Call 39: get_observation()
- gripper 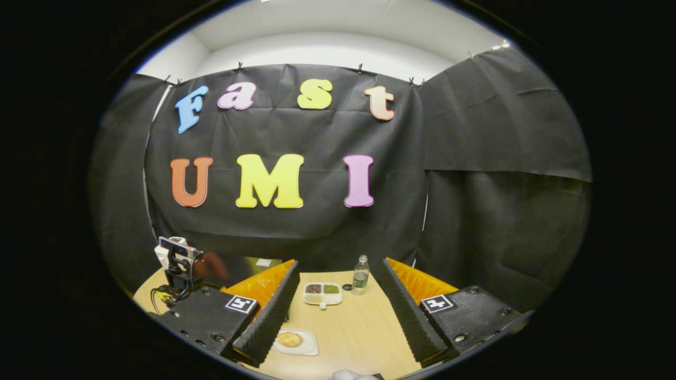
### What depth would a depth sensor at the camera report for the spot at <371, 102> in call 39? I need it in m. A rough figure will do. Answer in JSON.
{"estimate_m": 0.87}

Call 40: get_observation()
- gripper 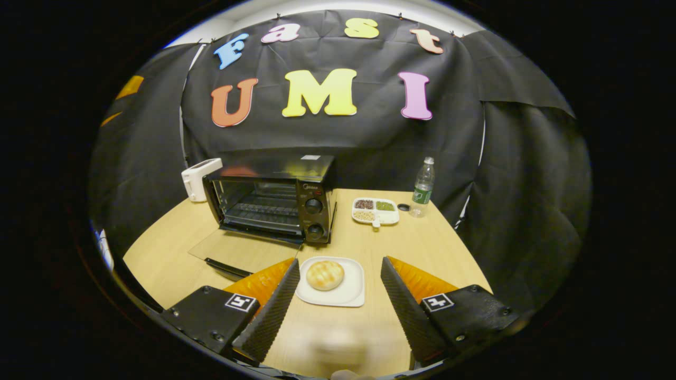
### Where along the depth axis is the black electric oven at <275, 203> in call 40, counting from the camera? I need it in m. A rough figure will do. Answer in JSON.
{"estimate_m": 0.52}

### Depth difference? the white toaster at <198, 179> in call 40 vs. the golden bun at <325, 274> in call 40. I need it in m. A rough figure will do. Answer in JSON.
{"estimate_m": 0.21}

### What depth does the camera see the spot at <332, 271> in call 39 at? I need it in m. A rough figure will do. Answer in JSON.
{"estimate_m": 0.86}

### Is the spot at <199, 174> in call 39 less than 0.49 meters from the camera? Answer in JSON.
{"estimate": false}

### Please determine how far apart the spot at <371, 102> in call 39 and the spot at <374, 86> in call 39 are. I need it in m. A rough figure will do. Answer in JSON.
{"estimate_m": 0.17}

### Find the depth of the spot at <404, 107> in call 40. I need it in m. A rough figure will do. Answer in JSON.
{"estimate_m": 0.65}

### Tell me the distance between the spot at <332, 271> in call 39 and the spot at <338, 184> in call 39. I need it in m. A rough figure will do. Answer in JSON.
{"estimate_m": 0.55}

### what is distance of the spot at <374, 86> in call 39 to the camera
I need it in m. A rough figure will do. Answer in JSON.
{"estimate_m": 0.88}

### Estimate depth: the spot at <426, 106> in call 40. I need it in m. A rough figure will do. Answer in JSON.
{"estimate_m": 0.64}

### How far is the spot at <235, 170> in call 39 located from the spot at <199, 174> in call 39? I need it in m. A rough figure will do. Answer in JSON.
{"estimate_m": 0.23}

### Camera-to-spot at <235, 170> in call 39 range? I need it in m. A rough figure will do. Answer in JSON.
{"estimate_m": 0.74}

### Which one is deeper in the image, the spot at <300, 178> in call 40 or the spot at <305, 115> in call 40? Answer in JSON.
{"estimate": "spot at <305, 115> in call 40"}

